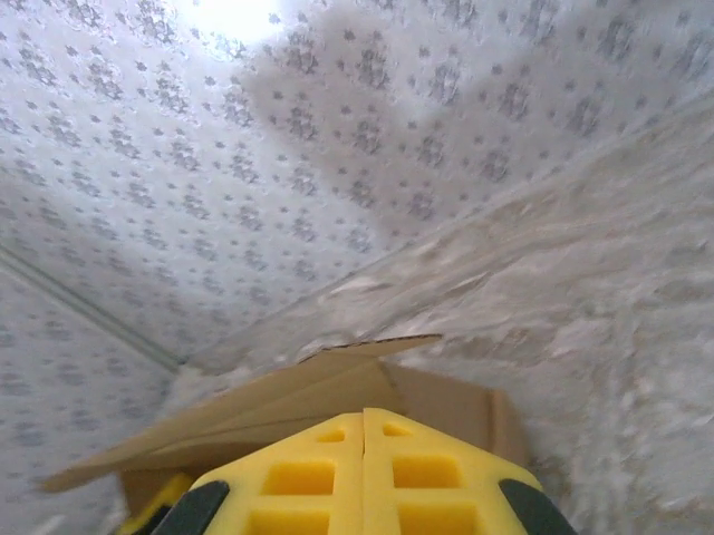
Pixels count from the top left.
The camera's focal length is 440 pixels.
Would you say the surface at (675, 109) is behind the box seen at (279, 396), depth-wise, from the camera's view? Answer: yes
i need the depth for the surface at (45, 181)
Use centimetres. Answer: 67.7 centimeters
Does the surface at (250, 100) appear deeper in the image than the surface at (413, 480)? Answer: yes
which of the surface at (87, 271) and the surface at (211, 155) does the camera see from farther away Answer: the surface at (87, 271)
From the camera, how far is the surface at (324, 182)? Use centimetres. Answer: 62.3 centimeters
Tell me how far it is between the box seen at (279, 396) and the surface at (324, 182). Use centimetres. Answer: 43.3 centimeters
